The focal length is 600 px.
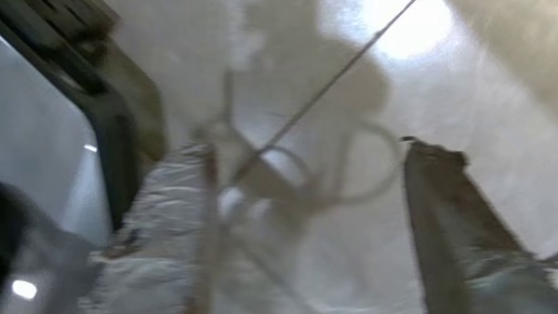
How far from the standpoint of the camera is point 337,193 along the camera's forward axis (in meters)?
0.69

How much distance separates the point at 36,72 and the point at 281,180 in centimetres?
31.6

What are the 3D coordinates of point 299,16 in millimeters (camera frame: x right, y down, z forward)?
(21, -148, 649)

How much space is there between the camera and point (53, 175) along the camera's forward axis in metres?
0.47

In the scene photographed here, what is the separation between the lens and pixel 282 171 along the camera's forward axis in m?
0.69

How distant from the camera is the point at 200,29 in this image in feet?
2.18

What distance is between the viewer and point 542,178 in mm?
653

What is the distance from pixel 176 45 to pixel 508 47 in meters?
0.35

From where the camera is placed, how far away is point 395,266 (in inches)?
27.33

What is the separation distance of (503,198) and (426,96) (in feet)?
0.47

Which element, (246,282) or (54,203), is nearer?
(54,203)

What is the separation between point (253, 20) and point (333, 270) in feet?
0.98

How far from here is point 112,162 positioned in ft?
1.54

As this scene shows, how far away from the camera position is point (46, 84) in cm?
45.0

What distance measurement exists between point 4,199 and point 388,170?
40.0cm

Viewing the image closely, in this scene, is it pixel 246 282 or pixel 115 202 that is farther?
pixel 246 282

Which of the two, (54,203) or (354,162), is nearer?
(54,203)

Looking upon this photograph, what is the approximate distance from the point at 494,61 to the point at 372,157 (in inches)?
6.29

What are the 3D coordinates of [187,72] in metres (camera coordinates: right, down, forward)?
(-0.103, -0.094, 0.676)

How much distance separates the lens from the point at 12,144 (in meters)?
0.46

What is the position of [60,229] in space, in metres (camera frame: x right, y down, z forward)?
(-0.176, 0.058, 0.474)
